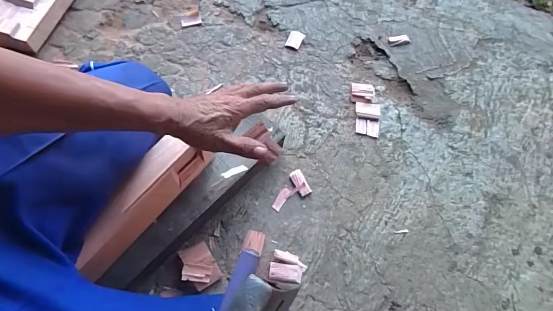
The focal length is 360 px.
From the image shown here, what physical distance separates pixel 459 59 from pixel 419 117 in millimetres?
210

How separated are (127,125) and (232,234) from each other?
31.7 cm

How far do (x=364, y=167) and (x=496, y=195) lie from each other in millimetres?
267

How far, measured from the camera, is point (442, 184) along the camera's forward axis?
0.723m

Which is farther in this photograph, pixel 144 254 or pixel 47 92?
pixel 144 254

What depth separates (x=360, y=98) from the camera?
789 millimetres

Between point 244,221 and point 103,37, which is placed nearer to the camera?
point 244,221

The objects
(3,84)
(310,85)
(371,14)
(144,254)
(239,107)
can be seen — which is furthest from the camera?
(371,14)

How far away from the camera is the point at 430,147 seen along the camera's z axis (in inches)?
29.70

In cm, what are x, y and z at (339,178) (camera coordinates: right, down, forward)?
(12.6, 4.6, 71.9)

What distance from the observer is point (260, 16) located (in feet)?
2.906

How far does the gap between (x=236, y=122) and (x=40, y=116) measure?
0.213 metres

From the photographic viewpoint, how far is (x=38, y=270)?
0.388 m

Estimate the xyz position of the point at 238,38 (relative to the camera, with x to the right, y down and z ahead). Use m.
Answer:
(-0.091, -0.281, 0.852)

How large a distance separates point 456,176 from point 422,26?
403 millimetres

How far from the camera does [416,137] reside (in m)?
0.765

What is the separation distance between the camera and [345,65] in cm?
83.6

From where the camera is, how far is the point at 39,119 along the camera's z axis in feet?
1.146

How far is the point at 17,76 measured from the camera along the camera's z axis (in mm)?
326

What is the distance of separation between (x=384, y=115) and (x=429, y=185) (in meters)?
0.175

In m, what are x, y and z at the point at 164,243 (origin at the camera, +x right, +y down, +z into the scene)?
(-0.187, 0.148, 0.595)

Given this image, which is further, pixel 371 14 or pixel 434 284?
pixel 371 14

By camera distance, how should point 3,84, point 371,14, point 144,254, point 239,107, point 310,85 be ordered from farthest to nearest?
point 371,14 > point 310,85 > point 144,254 > point 239,107 > point 3,84
